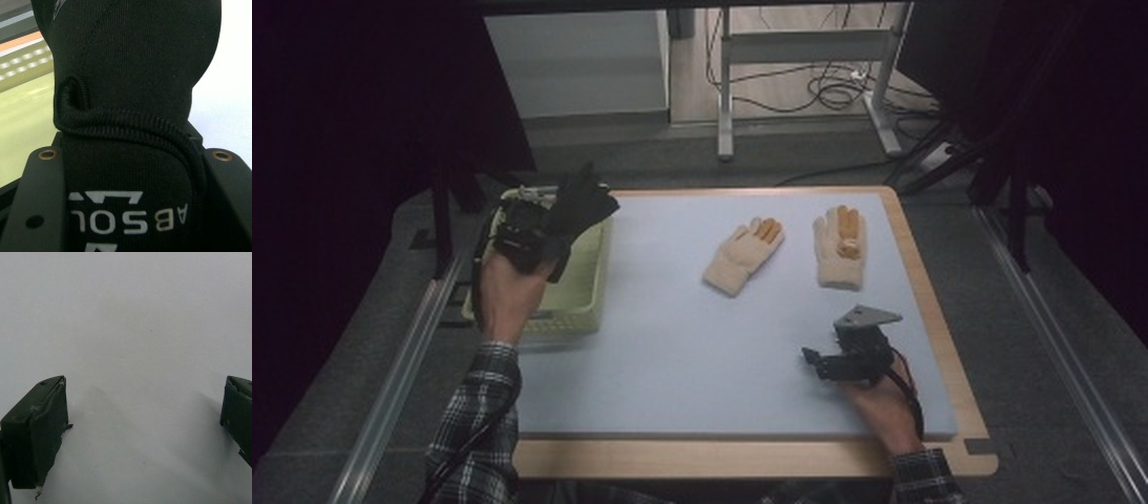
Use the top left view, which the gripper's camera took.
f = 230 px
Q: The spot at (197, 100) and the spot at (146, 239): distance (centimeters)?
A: 23.5 centimeters
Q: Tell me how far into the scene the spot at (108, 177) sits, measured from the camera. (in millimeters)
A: 65 millimeters
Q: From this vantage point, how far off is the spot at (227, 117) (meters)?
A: 0.268 meters
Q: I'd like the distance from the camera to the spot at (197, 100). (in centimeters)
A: 27.8 centimeters
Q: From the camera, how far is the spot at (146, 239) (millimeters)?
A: 66 millimeters
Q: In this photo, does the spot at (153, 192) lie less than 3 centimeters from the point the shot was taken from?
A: no
